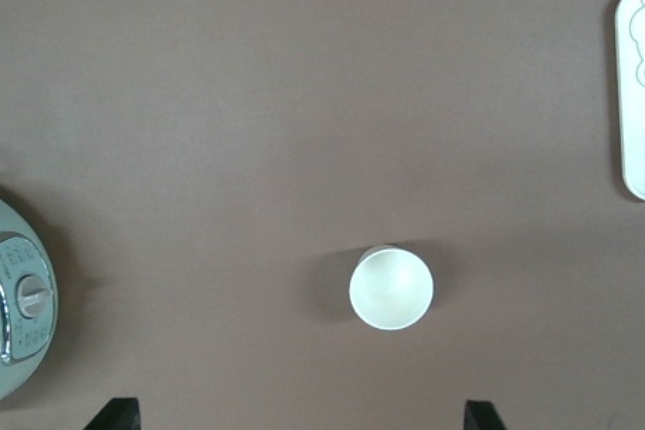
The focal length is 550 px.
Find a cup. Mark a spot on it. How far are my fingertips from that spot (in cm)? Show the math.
Where the fingertips would meet: at (301, 429), depth ≈ 16.4 cm
Cup: at (390, 280), depth ≈ 53.8 cm
Forward = object depth − fingertip depth = 53.8 − 16.4 = 37.4 cm
Right of the fingertips ≈ 6.3 cm
Down from the fingertips ≈ -0.5 cm
Straight-line distance = √(forward² + right² + down²) = √(37.4² + 6.3² + (-0.5)²) = 37.9 cm
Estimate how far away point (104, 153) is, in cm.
57.4
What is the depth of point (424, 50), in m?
0.561
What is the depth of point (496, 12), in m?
0.556
